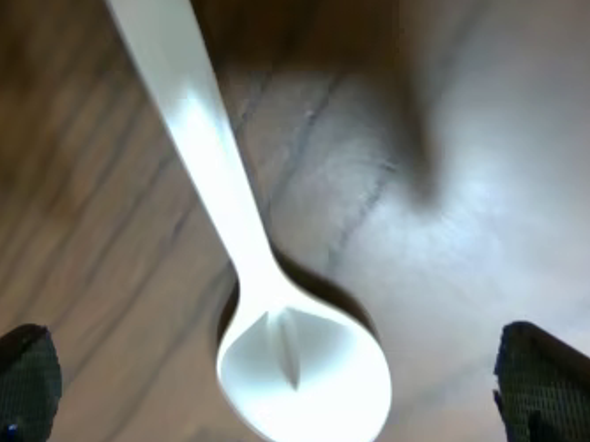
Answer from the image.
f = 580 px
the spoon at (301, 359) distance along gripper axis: 2.1 centimetres
